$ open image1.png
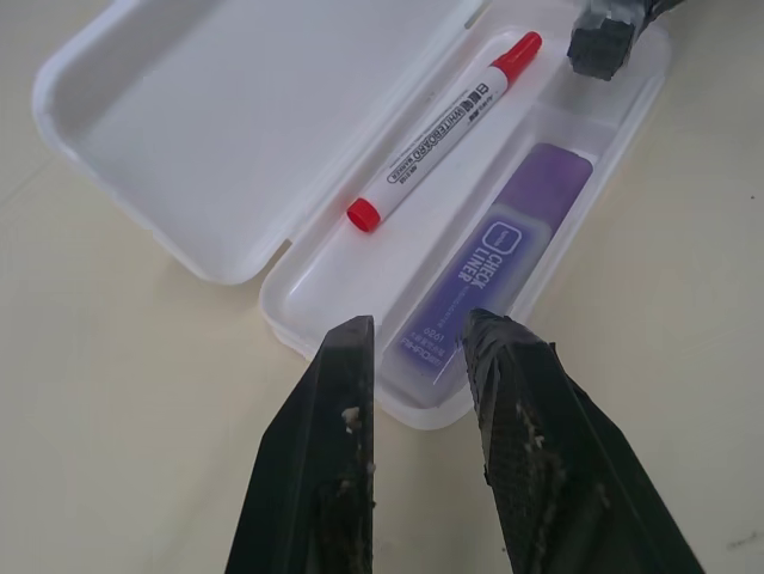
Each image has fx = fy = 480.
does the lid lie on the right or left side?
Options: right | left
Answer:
left
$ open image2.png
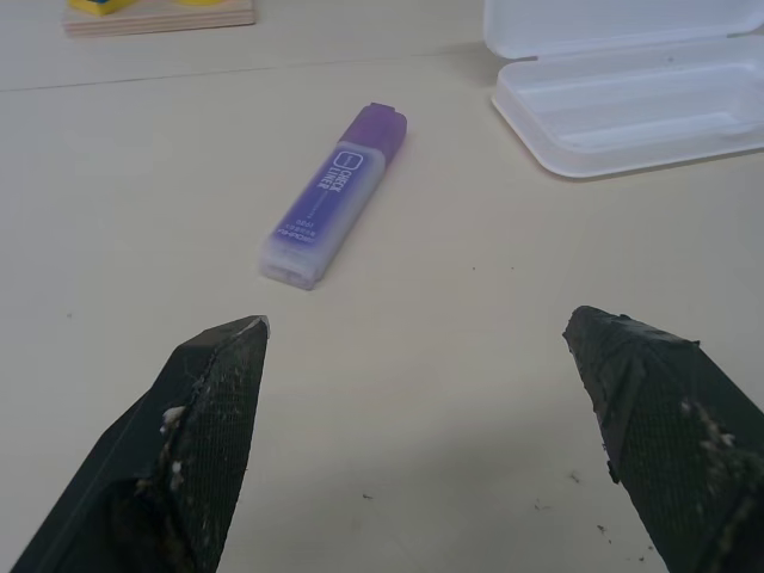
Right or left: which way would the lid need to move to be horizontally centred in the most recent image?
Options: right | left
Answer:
left
